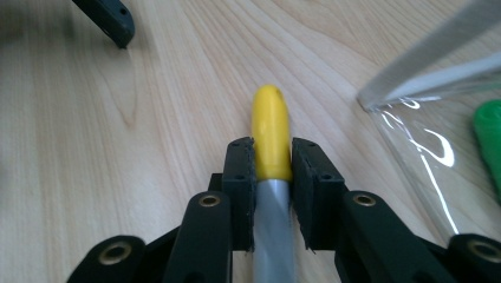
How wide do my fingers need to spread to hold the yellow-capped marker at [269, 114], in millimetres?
14 millimetres
